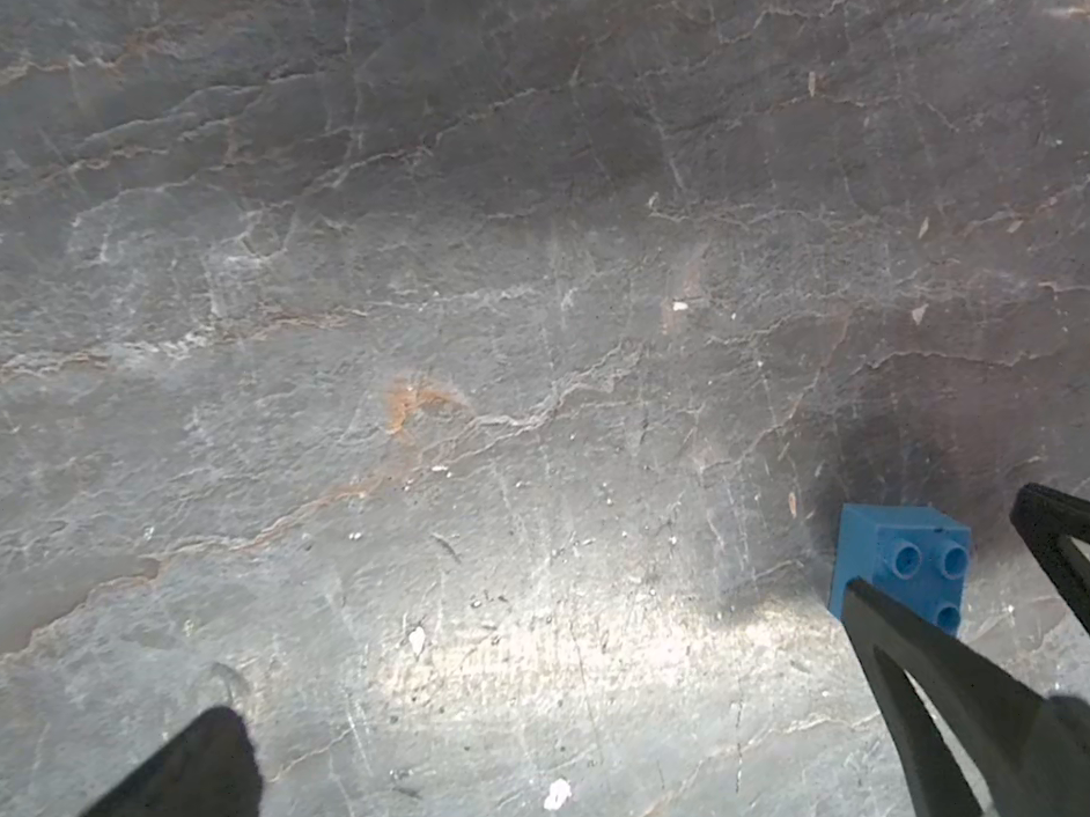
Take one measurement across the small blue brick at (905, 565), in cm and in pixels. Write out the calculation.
Actual span ≈ 3.5 cm
Endpoints: (837, 556), (964, 574)
Span in pixels = sqrt((964 - 837)^2 + (574 - 556)^2) = 128 px
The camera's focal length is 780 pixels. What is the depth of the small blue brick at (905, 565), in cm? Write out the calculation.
Depth = focal length * actual span / span in pixels = 780 * 3.5 / 128 = 21.3 cm
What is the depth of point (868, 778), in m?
0.246
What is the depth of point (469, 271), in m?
0.198
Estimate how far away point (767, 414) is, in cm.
22.5
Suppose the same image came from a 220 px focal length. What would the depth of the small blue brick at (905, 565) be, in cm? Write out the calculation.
Depth = focal length * actual span / span in pixels = 220 * 3.5 / 128 = 6.0 cm
